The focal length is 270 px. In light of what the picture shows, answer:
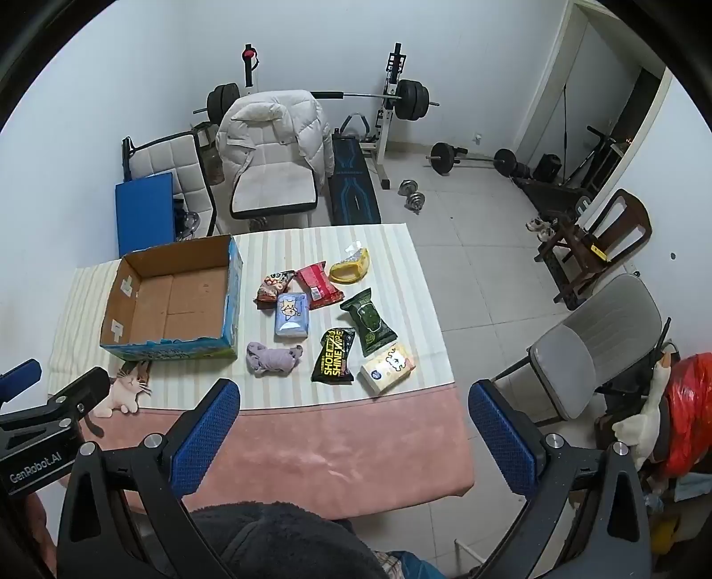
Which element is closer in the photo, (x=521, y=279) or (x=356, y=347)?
(x=356, y=347)

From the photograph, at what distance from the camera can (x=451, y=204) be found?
193.8cm

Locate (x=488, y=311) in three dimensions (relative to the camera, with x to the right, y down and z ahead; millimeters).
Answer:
(809, 54, 1490)

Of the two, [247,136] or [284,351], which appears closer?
[284,351]

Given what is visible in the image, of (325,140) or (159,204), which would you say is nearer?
(159,204)

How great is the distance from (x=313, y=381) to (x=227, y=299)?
0.776ft

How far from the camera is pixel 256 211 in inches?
46.55

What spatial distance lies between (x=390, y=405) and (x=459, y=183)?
7.187 feet

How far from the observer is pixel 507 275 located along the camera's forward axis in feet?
5.409

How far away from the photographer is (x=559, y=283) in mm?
1663

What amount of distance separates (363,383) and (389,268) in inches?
11.79

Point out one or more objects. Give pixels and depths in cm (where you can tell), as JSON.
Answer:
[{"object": "red pack", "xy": [318, 285], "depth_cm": 61.2}, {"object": "cream tissue pack", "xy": [387, 368], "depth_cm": 51.8}, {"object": "grey folding chair", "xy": [588, 348]}, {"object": "open cardboard box", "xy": [174, 303], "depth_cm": 57.9}, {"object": "green wipes pack", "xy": [368, 322], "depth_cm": 57.2}, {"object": "patterned snack pack", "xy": [274, 287], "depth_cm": 58.7}]

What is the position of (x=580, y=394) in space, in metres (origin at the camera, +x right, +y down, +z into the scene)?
(0.990, 0.403, 0.835)

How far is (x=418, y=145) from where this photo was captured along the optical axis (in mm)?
2215

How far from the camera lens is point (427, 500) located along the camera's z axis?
0.432 meters

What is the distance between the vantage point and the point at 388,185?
1.927m

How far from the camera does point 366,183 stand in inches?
67.08

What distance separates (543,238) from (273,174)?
6.855 ft
